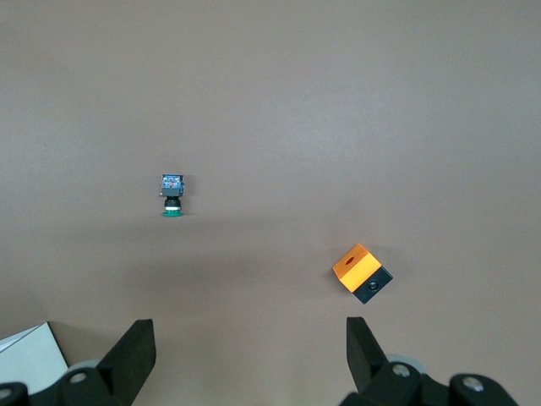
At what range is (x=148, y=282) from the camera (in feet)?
2.13

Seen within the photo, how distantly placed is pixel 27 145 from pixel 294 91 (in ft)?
1.71

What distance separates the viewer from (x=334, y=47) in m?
0.60

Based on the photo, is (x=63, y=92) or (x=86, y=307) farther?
(x=86, y=307)

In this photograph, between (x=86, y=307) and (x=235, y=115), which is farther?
(x=86, y=307)

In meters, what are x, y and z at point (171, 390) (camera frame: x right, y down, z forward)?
(-0.212, 0.389, 0.679)

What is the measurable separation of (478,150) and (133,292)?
28.64 inches

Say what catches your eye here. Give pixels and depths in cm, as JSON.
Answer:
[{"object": "orange block", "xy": [361, 273], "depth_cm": 56.9}, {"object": "green-capped button", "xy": [172, 196], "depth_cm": 61.0}]

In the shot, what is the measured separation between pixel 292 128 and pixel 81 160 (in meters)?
0.41

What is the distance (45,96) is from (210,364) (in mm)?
615

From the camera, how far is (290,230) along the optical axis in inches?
25.08

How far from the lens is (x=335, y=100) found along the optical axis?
0.61 m

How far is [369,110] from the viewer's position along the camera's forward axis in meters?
0.61

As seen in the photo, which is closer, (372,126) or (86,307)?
(372,126)

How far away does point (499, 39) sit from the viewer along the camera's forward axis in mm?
591

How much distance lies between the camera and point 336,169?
0.62m

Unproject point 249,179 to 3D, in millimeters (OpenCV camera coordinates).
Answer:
(-43, -47, 627)

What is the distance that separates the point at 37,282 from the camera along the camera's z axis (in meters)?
0.65
